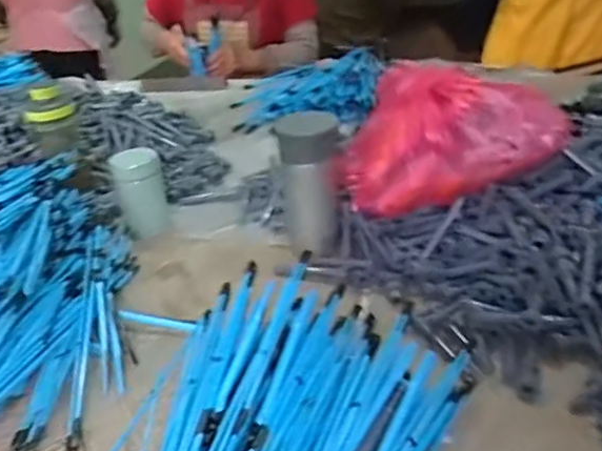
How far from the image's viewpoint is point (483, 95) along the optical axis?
0.697 meters

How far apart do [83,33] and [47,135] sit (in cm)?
154.5

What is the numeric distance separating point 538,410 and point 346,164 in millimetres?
383

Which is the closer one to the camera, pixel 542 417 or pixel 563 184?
pixel 542 417

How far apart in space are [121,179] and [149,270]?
136 millimetres

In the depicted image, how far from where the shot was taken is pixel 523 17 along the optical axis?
194.0cm

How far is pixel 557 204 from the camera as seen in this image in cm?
68.7

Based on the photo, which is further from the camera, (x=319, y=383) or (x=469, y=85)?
(x=469, y=85)

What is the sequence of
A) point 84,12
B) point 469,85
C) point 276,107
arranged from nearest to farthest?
point 469,85, point 276,107, point 84,12

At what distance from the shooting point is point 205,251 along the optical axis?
0.788 metres

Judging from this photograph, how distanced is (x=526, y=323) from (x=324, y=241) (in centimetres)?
26.6

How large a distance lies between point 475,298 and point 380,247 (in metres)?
0.132

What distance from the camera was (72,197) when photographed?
2.473ft

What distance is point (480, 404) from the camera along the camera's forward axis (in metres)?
0.513

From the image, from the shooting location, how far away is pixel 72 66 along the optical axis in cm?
228.4

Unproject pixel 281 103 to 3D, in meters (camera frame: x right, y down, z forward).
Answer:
(-0.038, -0.234, 1.144)

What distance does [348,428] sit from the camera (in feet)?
1.374

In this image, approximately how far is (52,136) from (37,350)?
441mm

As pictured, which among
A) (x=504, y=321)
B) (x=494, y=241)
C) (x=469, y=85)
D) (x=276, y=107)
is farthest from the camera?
(x=276, y=107)

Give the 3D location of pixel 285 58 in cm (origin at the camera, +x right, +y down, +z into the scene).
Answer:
(-4.4, -47.2, 168.0)

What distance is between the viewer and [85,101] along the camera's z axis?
107.2cm

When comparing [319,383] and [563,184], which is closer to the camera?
[319,383]

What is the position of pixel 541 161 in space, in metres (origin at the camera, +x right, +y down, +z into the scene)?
(0.279, -0.074, 0.706)
